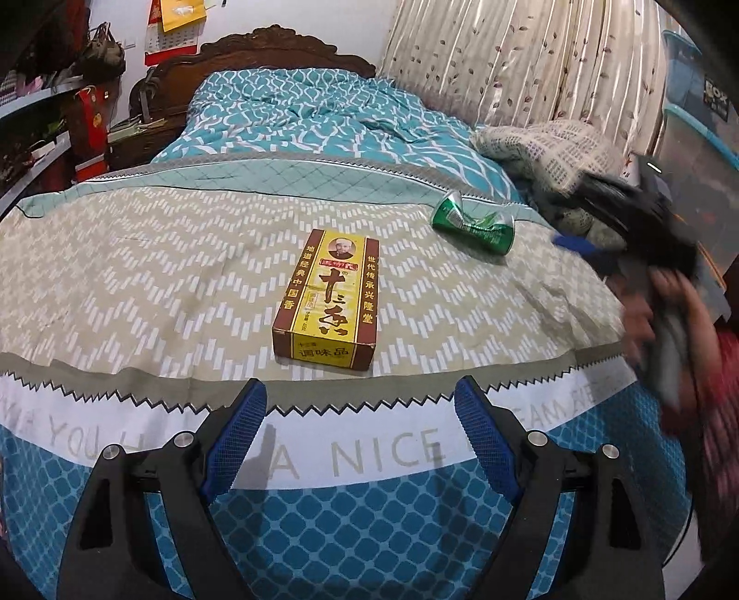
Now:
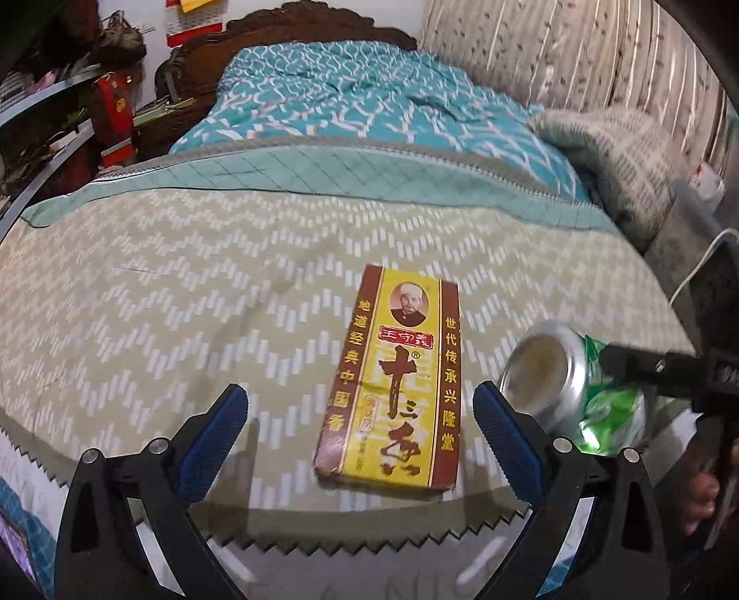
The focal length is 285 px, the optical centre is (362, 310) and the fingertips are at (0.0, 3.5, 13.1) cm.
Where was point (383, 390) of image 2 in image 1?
[321, 289]
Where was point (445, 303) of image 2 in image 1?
[367, 249]
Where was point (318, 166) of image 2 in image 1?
[279, 174]
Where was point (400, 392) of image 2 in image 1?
[333, 290]
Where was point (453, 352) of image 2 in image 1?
[372, 273]
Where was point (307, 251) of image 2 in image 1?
[270, 227]
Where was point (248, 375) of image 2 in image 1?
[227, 297]
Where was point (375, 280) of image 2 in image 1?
[318, 236]
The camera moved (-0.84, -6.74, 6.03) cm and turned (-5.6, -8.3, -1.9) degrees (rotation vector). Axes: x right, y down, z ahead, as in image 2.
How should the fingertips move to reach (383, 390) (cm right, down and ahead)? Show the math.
In image 1: (321, 289)
Lens distortion: small
With the camera's turn undone = (321, 289) rotated by (5.6, 8.3, 1.9) degrees = (364, 260)
Parallax in y = 260 - 390 = -130 px
Pixels from centre = 260 - 310 = -50 px
Depth = (focal length * move down - pixels from centre * move ahead) / parallax = (285 * (-6.74) - (-50) * 6.03) / (-130) = (-1920.9 - (-301.5)) / (-130) = -1619.4 / (-130) = 12.5 cm
Right of the camera = (x - centre x) * depth / focal length = (383 - 362) * 12.5 / 285 = 0.9 cm
Down from the camera = (y - centre y) * depth / focal length = (390 - 310) * 12.5 / 285 = 3.5 cm
From the fingertips = (right, down, depth) - fingertips = (0.9, 3.5, 12.5) - (0.0, 3.5, 13.1) = (0.9, 0.0, -0.6) cm
If I closed now, would that point be between the fingertips? yes
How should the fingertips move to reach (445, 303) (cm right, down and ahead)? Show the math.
In image 1: (367, 249)
Lens distortion: small
With the camera's turn undone = (367, 249) rotated by (5.6, 8.3, 1.9) degrees = (412, 219)
Parallax in y = 219 - 303 = -84 px
Pixels from centre = 219 - 310 = -91 px
Depth = (focal length * move down - pixels from centre * move ahead) / parallax = (285 * (-6.74) - (-91) * 6.03) / (-84) = (-1920.9 - (-548.73)) / (-84) = -1372.17 / (-84) = 16.3 cm
Right of the camera ~ 4.9 cm
Down from the camera ~ -0.4 cm
From the fingertips = (right, down, depth) - fingertips = (4.9, -0.4, 16.3) - (0.0, 3.5, 13.1) = (4.9, -3.9, 3.2) cm
If I closed now, would that point be between the fingertips? no
